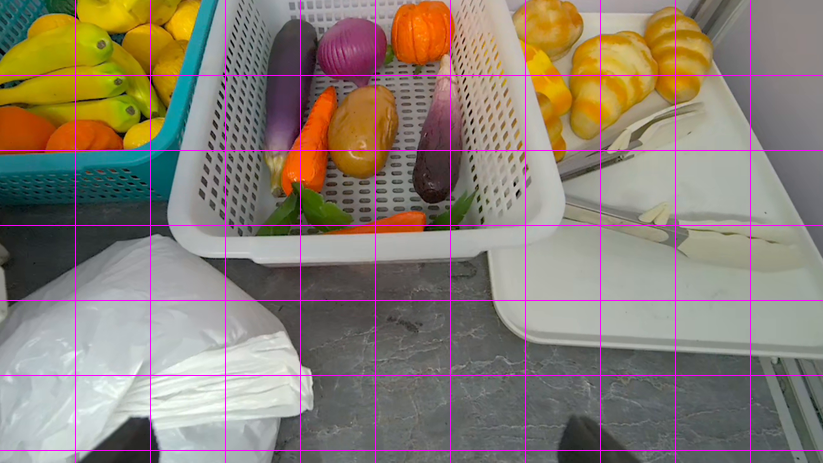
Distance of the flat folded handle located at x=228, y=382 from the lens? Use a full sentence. Relative to the camera, the flat folded handle located at x=228, y=382 sits at a depth of 9 inches.
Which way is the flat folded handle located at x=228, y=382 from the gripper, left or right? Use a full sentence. The lateral correction needed for the flat folded handle located at x=228, y=382 is to the left.
